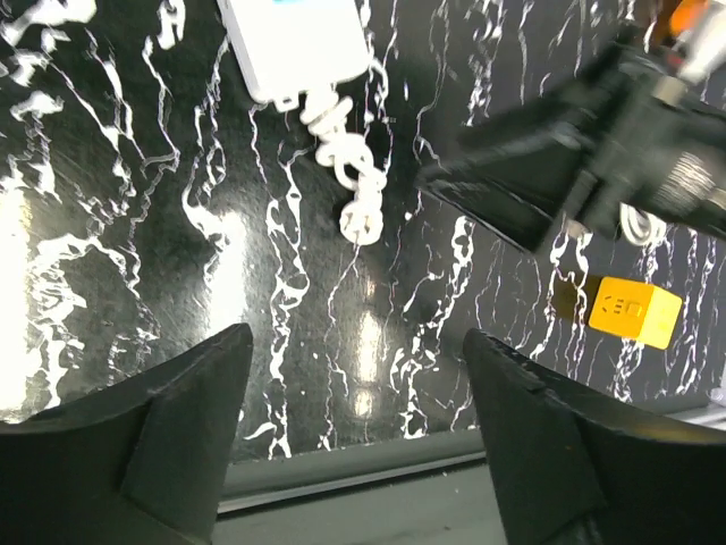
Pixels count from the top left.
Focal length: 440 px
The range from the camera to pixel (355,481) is 15.0in.
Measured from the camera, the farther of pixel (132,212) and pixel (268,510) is pixel (268,510).
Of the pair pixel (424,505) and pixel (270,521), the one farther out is pixel (424,505).
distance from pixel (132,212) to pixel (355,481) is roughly 11.0in
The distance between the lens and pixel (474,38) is 14.3in.
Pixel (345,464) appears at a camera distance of 14.7in.
